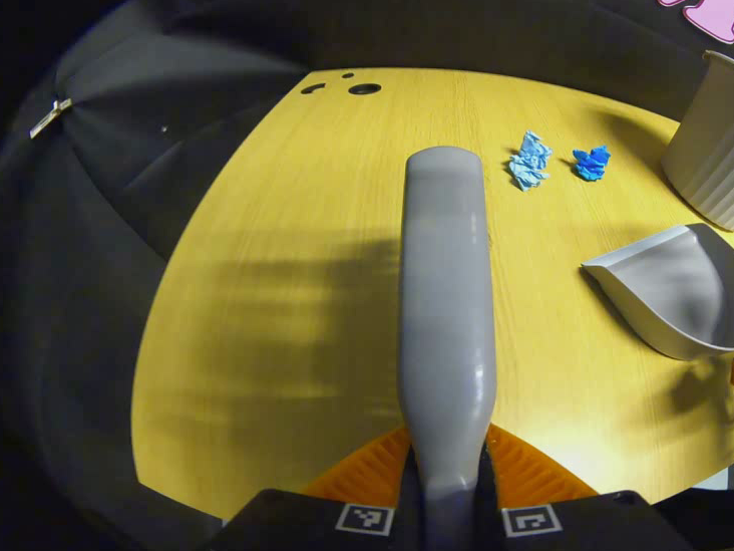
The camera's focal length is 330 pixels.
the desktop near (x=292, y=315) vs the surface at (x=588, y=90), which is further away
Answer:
The surface at (x=588, y=90).
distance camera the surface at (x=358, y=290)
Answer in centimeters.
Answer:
25.0 cm.
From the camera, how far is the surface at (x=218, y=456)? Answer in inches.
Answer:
7.6 in.
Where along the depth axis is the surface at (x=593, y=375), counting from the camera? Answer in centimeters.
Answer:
18.5 cm.
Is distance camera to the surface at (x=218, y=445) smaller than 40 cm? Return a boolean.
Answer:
True
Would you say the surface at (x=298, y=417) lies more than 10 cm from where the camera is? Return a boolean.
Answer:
True
